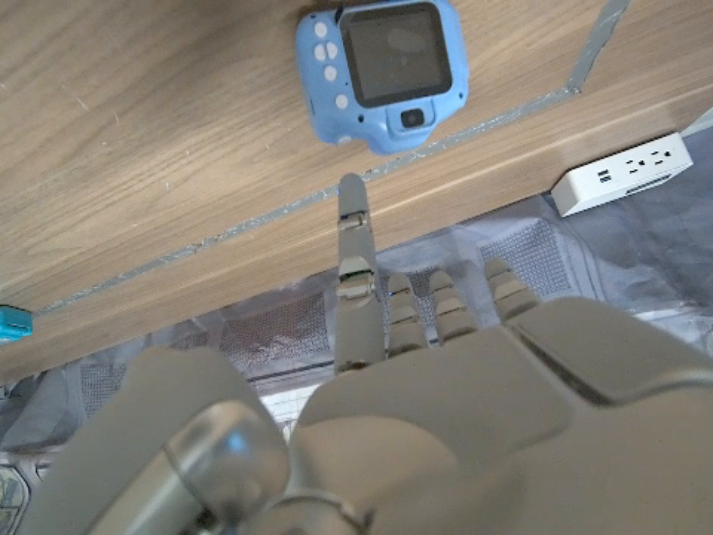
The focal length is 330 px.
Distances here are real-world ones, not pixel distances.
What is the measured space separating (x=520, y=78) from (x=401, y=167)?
113mm

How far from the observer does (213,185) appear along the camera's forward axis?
0.852 feet

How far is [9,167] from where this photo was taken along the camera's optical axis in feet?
0.621

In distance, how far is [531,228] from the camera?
0.513 metres

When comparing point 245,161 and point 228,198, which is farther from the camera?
point 228,198

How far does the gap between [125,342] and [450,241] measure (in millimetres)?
681

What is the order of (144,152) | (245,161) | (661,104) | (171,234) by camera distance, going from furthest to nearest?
(661,104) → (171,234) → (245,161) → (144,152)

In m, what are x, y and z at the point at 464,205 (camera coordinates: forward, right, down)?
(0.481, 0.156, -0.082)

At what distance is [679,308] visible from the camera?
0.423 meters

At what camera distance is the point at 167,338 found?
0.670m

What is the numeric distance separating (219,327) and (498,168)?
52.8cm

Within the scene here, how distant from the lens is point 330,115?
149 mm

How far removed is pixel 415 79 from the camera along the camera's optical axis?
0.496 feet

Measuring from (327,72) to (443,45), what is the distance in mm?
56

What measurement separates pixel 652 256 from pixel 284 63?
0.536 metres

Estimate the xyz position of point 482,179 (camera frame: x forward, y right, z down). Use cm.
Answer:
(40.2, 15.2, -9.8)

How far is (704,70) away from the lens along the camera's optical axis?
307 millimetres

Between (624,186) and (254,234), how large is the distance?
1.572 ft

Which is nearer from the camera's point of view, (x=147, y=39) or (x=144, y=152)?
(x=147, y=39)

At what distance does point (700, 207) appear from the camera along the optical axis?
0.461 m

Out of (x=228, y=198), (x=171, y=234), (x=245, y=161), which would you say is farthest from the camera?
(x=171, y=234)

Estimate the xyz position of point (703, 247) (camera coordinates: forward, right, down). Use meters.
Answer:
(0.449, 0.470, -0.024)

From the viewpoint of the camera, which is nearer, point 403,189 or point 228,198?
point 228,198
